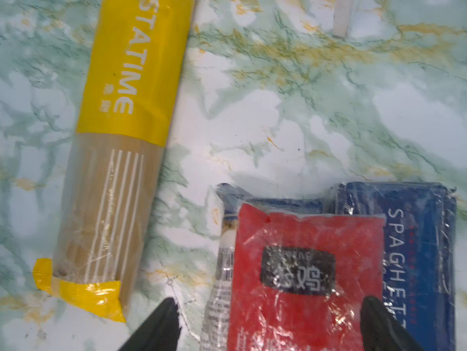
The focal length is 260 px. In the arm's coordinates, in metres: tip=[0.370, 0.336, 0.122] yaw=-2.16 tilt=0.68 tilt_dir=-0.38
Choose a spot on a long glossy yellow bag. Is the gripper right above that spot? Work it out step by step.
Long glossy yellow bag: at (89, 274)
Spot straight below the gripper: (278, 280)
Error right in the picture: about -0.140 m
Error up in the picture: about -0.007 m (as if seen from straight overhead; perspective puts the point's pixel above the landing spot)
Picture right, in the arm's axes = (cos(yaw), sin(yaw)) = (cos(-2.16), sin(-2.16)) = (-0.556, -0.831)
Picture up, in the arm's axes = (-sin(yaw), cos(yaw)) = (0.831, -0.556)
Move = error right * picture right + error up * picture up = -0.140 * (-0.556, -0.831) + (-0.007) * (0.831, -0.556) = (0.072, 0.120) m
Goal = tip + move = (0.370, 0.336) + (0.072, 0.120) = (0.442, 0.456) m
Distance to move = sqrt(0.072^2 + 0.120^2) = 0.140 m
Lined up (within 0.02 m)? 0.140 >= 0.02, so no
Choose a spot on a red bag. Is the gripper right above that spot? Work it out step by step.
Red bag: at (308, 261)
Spot straight below the gripper: (278, 280)
Error right in the picture: about 0.016 m
Error up in the picture: about 0.009 m
Picture right, in the arm's axes = (cos(yaw), sin(yaw)) = (cos(-2.16), sin(-2.16)) = (-0.556, -0.831)
Picture up, in the arm's axes = (-sin(yaw), cos(yaw)) = (0.831, -0.556)
Move = error right * picture right + error up * picture up = 0.016 * (-0.556, -0.831) + 0.009 * (0.831, -0.556) = (-0.001, -0.018) m
Goal = tip + move = (0.370, 0.336) + (-0.001, -0.018) = (0.369, 0.318) m
Distance to move = sqrt((-0.001)^2 + (-0.018)^2) = 0.018 m
Lined up (within 0.02 m)? 0.018 < 0.02, so yes
